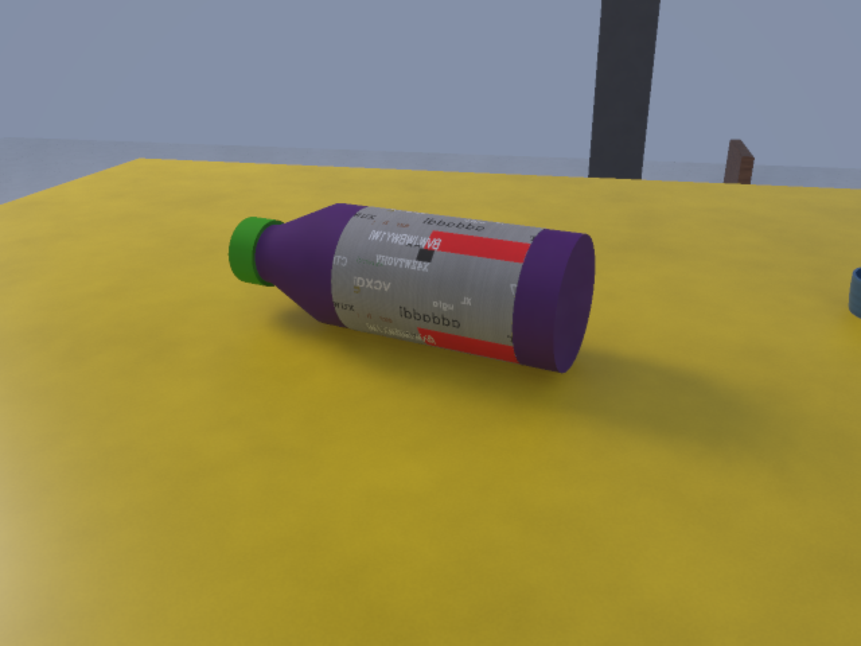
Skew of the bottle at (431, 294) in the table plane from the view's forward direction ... 63 deg
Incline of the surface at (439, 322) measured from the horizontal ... 78 deg
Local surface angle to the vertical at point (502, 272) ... 38 deg
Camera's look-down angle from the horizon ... 24 deg
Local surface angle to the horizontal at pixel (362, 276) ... 74 deg
